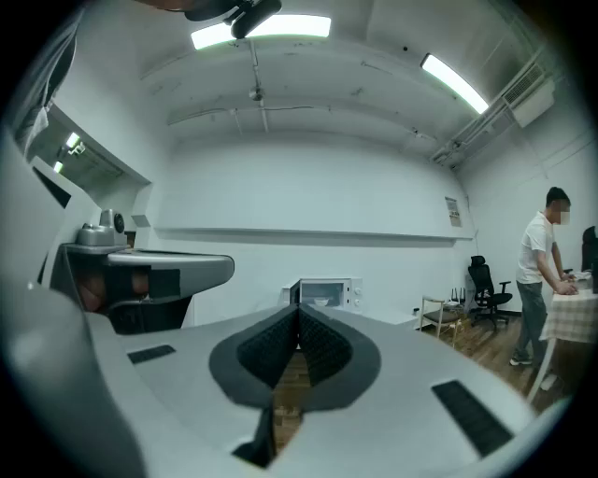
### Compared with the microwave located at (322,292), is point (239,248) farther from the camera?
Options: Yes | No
Yes

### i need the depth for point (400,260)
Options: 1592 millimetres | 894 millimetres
1592 millimetres

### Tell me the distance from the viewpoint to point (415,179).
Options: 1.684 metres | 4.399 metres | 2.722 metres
1.684 metres

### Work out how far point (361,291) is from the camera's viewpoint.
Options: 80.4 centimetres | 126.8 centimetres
80.4 centimetres

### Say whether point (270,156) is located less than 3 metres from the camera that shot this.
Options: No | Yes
Yes

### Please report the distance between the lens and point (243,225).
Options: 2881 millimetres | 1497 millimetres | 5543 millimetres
1497 millimetres

